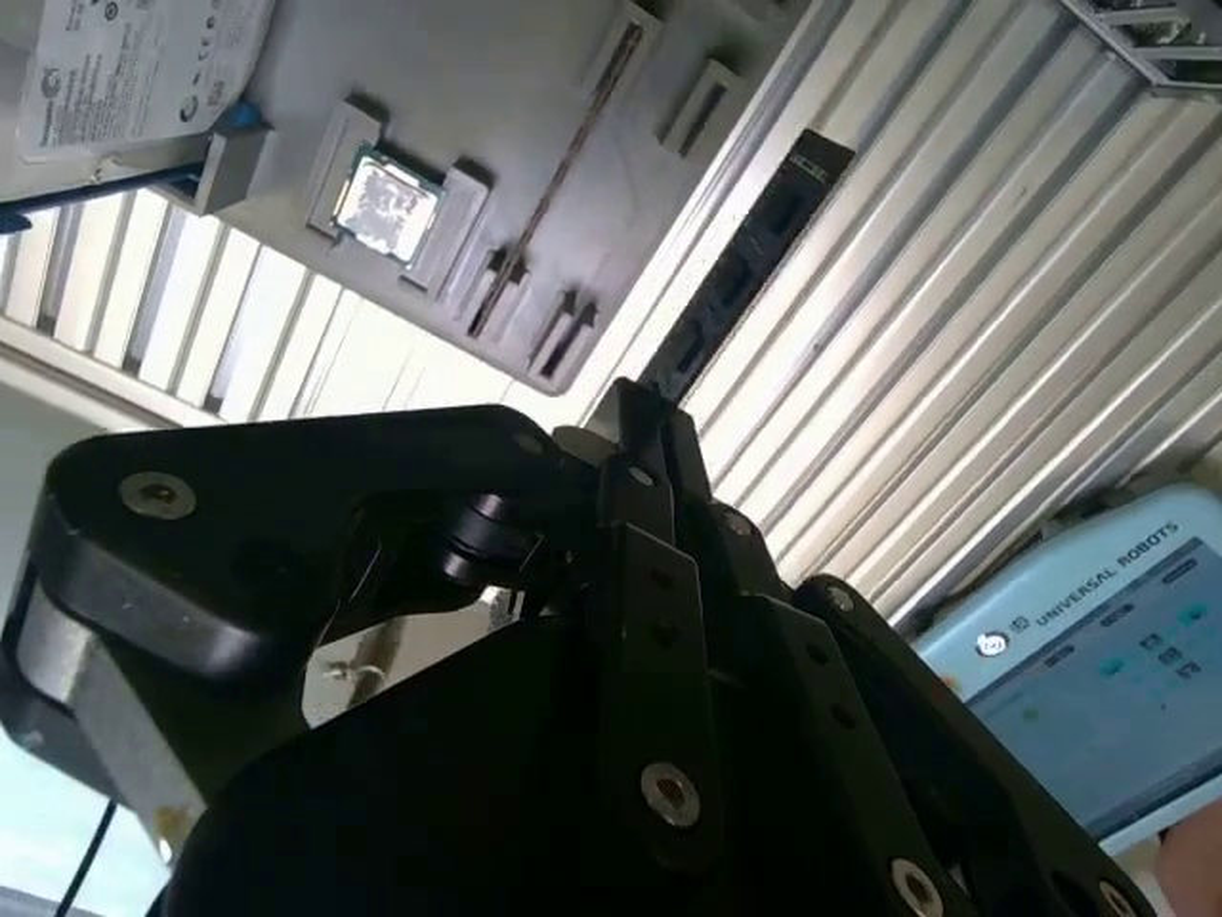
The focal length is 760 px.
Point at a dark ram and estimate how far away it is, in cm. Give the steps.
Location: (736, 268)
Edge pixels: (660, 389), (829, 141)
Size in pixels = √((829 − 660)² + (389 − 141)²) = 300 px
Real size ≈ 5.6 cm
Distance = focal length × real size / size in pixels = 760 × 5.6 / 300 = 14.2 cm
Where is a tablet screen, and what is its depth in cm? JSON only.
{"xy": [1108, 652], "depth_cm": 36.8}
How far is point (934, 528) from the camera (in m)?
0.372
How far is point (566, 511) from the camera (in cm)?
11.1
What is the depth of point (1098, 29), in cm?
26.6
